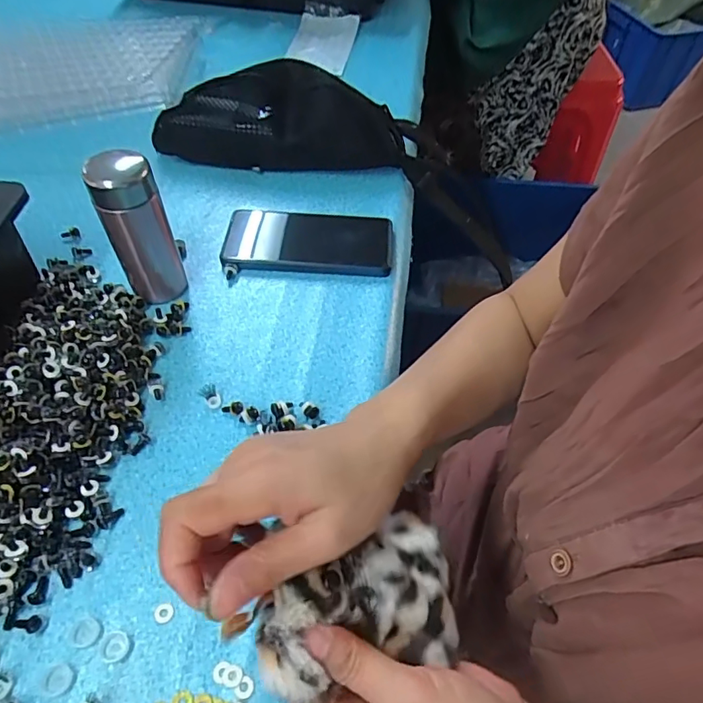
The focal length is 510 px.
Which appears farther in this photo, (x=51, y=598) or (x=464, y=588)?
(x=464, y=588)

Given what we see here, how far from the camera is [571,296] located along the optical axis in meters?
0.29

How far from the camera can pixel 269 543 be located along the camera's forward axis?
230mm

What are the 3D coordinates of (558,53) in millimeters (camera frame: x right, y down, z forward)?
(491, -706, 1237)

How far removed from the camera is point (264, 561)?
22.5cm

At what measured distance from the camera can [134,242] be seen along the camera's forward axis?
0.42m

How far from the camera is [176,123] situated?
575 millimetres

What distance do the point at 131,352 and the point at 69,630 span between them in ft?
0.68

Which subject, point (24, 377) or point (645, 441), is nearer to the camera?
point (645, 441)

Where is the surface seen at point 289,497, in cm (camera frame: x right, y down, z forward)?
(-2.8, 6.7, 23.0)

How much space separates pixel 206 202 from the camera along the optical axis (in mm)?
571

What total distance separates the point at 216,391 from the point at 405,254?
247mm

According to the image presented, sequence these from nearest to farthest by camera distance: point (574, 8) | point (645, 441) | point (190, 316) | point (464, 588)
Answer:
point (645, 441)
point (464, 588)
point (190, 316)
point (574, 8)

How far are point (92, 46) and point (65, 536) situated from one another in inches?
22.95

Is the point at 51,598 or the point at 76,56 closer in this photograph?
the point at 51,598

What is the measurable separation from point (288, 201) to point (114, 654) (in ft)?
1.47

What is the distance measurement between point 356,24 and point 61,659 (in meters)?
0.96

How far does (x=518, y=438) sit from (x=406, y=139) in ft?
1.39

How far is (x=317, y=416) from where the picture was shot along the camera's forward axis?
0.40 m

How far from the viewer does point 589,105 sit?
1.40 meters

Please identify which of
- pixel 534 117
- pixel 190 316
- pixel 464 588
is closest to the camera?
pixel 464 588

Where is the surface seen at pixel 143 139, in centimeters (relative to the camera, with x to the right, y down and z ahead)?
(-23.6, -24.0, 58.9)

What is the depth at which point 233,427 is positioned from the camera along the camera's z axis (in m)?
0.40
